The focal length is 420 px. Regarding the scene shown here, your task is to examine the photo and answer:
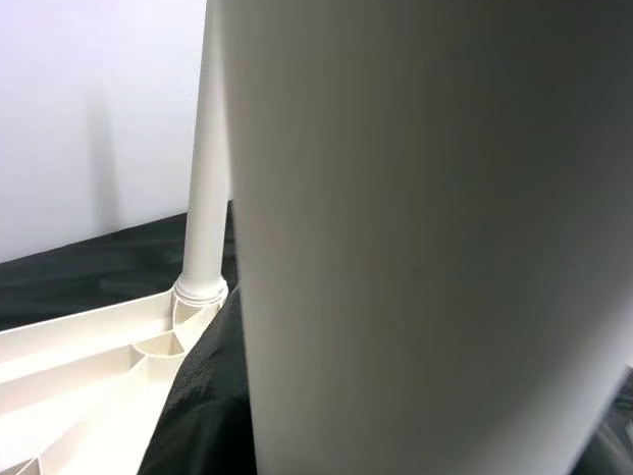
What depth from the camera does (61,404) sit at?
0.283 metres

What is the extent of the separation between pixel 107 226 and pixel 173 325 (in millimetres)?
250

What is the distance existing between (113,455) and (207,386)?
0.873 ft

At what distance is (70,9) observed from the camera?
43.8 cm

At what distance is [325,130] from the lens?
0.210ft

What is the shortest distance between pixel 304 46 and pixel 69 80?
490 millimetres

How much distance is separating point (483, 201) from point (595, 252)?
1.6 cm

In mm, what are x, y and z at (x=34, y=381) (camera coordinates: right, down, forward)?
(-195, 100, 284)

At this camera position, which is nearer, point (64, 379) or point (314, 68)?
point (314, 68)

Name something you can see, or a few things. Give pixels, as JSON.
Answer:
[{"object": "fitted leg", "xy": [204, 198]}]

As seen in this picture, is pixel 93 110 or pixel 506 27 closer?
pixel 506 27

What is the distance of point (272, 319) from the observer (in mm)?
64

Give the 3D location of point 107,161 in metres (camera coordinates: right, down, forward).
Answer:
(-0.264, -0.096, 0.522)

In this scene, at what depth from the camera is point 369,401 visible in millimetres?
52

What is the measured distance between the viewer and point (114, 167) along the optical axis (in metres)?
0.531

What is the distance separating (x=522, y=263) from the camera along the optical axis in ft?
0.155

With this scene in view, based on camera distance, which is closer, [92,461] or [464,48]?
[464,48]

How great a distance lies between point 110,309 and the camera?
369mm
